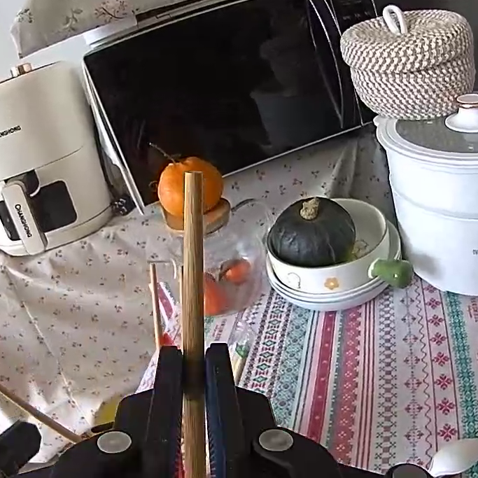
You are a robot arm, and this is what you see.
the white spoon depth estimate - 0.273 metres
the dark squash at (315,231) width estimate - 0.100 metres
